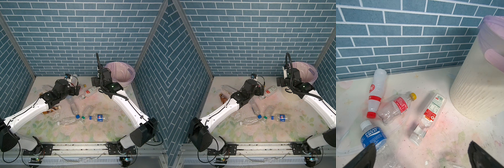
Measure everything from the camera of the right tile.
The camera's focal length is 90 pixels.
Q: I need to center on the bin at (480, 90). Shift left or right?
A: right
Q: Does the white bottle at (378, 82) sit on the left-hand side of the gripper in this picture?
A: yes
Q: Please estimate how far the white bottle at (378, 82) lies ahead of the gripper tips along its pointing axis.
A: 30.0 centimetres
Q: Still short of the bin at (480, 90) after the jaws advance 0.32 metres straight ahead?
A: no
